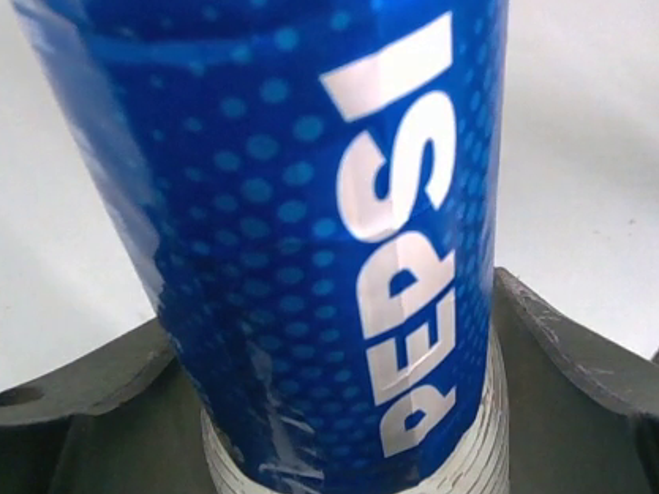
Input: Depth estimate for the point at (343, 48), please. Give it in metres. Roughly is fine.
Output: The range from the camera to the point at (343, 48) is 0.05 m.
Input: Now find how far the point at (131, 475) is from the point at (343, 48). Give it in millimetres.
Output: distance from the point at (343, 48) to the point at (131, 475) is roughly 66 mm
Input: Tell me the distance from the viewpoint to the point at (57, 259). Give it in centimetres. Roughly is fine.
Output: Relative to the camera, the point at (57, 259) sits at a depth of 38 cm.
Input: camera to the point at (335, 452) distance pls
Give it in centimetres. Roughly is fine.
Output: In camera coordinates, the point at (335, 452) has a depth of 9 cm.
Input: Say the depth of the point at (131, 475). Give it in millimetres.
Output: From the lens, the point at (131, 475) is about 88 mm away.
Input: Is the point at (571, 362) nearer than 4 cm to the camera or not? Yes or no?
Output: No.
